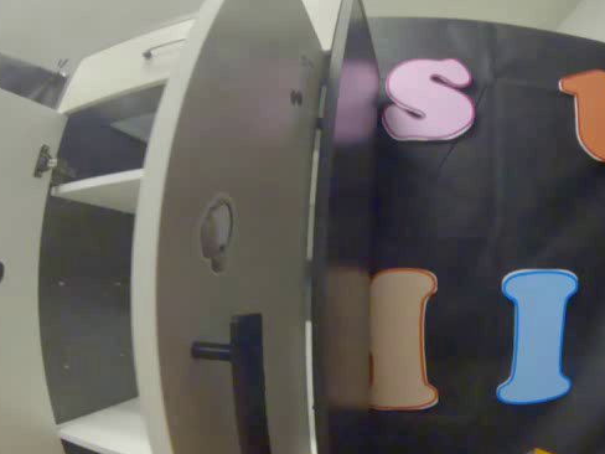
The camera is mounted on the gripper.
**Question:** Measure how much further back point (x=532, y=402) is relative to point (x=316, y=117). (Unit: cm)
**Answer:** 17.1

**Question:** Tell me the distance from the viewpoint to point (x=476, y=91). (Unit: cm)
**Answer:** 75.5

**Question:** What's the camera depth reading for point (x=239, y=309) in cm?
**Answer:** 27.7

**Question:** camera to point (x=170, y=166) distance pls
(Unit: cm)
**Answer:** 20.3

